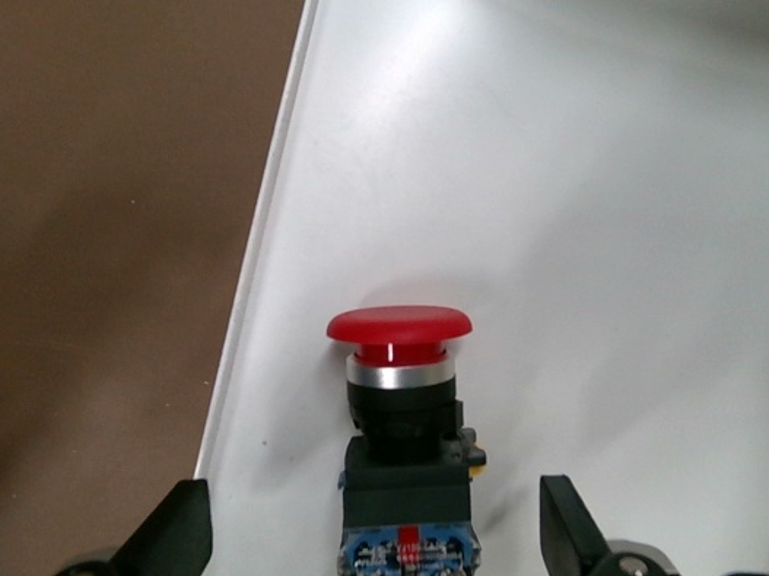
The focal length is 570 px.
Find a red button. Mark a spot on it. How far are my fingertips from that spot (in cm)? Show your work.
Where the fingertips would meet: pixel (374, 487), depth ≈ 16.4 cm
Red button: pixel (406, 334), depth ≈ 15.2 cm
Ahead = object depth - fingertip depth = 15.2 - 16.4 = -1.2 cm
Right of the fingertips ≈ 0.9 cm
Down from the fingertips ≈ -4.6 cm
Straight-line distance = sqrt(ahead^2 + right^2 + down^2) = sqrt((-1.2)^2 + 0.9^2 + (-4.6)^2) = 4.8 cm
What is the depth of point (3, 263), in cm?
31.5
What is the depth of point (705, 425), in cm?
19.6
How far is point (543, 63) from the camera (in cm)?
19.1
